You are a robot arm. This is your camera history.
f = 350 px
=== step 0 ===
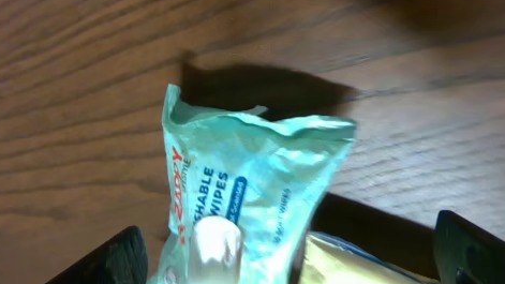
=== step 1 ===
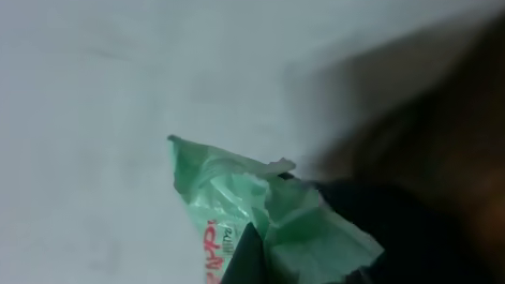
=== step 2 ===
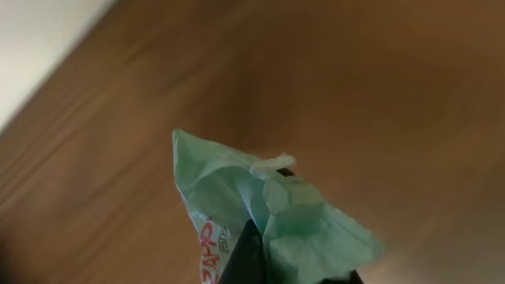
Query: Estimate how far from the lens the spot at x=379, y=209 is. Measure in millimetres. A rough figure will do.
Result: 278
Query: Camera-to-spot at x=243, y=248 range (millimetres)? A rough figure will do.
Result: 80
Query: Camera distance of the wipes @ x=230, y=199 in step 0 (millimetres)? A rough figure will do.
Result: 130
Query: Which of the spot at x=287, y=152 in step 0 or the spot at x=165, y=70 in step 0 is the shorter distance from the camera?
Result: spot at x=287, y=152 in step 0
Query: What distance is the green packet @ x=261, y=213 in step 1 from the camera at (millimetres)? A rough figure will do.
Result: 88
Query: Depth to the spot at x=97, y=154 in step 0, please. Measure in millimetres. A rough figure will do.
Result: 190
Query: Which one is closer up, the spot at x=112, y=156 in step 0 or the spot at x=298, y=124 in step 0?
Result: spot at x=298, y=124 in step 0
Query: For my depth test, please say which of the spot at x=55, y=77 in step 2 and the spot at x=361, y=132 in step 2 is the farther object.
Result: spot at x=55, y=77 in step 2
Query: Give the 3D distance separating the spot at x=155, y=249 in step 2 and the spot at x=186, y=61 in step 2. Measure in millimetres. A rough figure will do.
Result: 168
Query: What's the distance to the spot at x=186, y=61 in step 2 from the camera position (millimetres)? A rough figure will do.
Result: 313
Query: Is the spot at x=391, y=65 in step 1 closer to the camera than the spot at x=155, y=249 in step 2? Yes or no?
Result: yes
